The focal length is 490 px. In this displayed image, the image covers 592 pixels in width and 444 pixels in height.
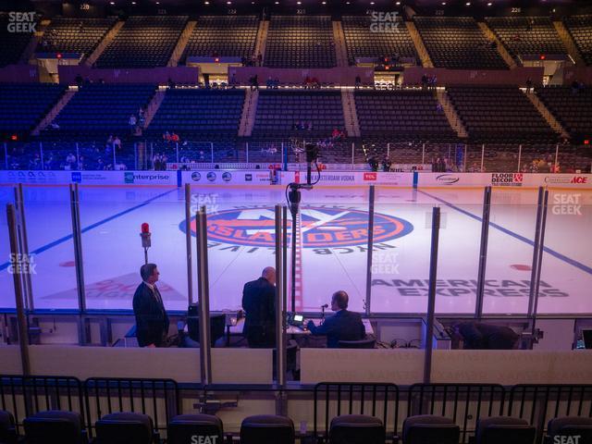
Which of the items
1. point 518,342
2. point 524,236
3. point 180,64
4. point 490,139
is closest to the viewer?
point 518,342

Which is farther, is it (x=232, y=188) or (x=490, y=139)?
(x=490, y=139)

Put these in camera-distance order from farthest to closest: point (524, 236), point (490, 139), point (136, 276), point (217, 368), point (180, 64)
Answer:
point (180, 64) > point (490, 139) > point (524, 236) > point (136, 276) > point (217, 368)

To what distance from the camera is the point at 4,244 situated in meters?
8.06

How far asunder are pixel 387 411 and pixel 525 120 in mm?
26177

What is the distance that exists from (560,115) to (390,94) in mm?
9345

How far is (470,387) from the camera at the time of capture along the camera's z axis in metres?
4.06

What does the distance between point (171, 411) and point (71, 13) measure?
4065 centimetres

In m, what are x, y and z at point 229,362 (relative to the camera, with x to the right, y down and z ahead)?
(-0.57, 1.21, 4.25)

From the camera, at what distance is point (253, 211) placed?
14.8m

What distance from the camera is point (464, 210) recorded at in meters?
10.4

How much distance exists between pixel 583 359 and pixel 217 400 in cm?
322

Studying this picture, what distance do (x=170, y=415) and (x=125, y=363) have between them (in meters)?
0.61

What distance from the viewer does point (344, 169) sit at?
2102cm

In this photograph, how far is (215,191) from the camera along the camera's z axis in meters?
18.9

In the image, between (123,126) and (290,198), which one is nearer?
(290,198)

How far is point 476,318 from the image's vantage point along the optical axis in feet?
19.0

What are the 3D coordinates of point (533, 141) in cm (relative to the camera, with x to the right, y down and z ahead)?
(1201, -410, 2484)

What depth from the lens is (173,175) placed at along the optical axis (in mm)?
20188

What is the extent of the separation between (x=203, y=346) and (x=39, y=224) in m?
7.50

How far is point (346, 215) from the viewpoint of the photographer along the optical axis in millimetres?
14289

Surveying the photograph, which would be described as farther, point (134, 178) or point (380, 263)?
point (134, 178)

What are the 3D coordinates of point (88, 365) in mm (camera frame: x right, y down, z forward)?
(-1818, 1259, 4297)
